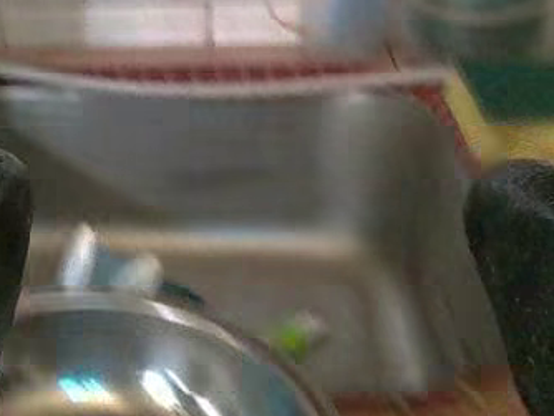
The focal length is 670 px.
- What's the distance from my viewpoint to the spot at pixel (506, 317), in meters? Reply in plain English.
- The photo places the spot at pixel (506, 317) at a depth of 0.096 m.
- depth check: the spot at pixel (90, 135) beyond the spot at pixel (551, 297)?
- Yes.
- the spot at pixel (417, 96) or the spot at pixel (282, 365) nearer to camera
Reply in plain English.
- Between the spot at pixel (417, 96) and the spot at pixel (282, 365), the lens is nearest to the spot at pixel (282, 365).
- How far is it from the spot at pixel (90, 135) over to the spot at pixel (417, 96), in meters? Reply in plain English.
- The actual distance between the spot at pixel (90, 135) and the spot at pixel (417, 96) is close to 0.247 m.
- What's the 3D distance the spot at pixel (324, 244) to the spot at pixel (282, 365), in meters? Reply in plain English.
- The actual distance between the spot at pixel (324, 244) and the spot at pixel (282, 365) is close to 0.354 m.
- Would you say the spot at pixel (324, 244) lies more than 0.3 m from where the camera is?
- Yes.
- What's the 3D distance the spot at pixel (551, 297) to the spot at pixel (47, 12), in meters? Reply in plain English.
- The vector from the spot at pixel (551, 297) to the spot at pixel (47, 12) has a length of 0.556 m.
- Are the camera and the spot at pixel (47, 12) separated by more than 0.3 m?
- Yes.
